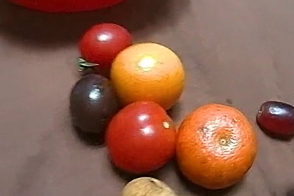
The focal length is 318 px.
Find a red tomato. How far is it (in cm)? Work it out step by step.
Position in the image: (140, 137)
Edge pixels: (127, 105), (153, 171)
Span in the image = √((153 − 127)² + (171 − 105)²) = 71 px
Real span ≈ 3.1 cm
Depth = focal length × real span ÷ span in the image = 318 × 3.1 ÷ 71 = 13.9 cm
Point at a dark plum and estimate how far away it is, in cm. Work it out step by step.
Position in the image: (92, 103)
Edge pixels: (76, 129), (107, 78)
Span in the image = √((107 − 76)² + (129 − 78)²) = 60 px
Real span ≈ 2.9 cm
Depth = focal length × real span ÷ span in the image = 318 × 2.9 ÷ 60 = 15.4 cm
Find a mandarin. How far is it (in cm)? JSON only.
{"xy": [216, 146], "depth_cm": 13.2}
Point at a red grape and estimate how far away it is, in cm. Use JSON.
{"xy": [279, 119], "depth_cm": 16.5}
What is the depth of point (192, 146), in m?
0.135
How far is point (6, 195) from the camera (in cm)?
13.9
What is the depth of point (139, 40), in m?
0.212
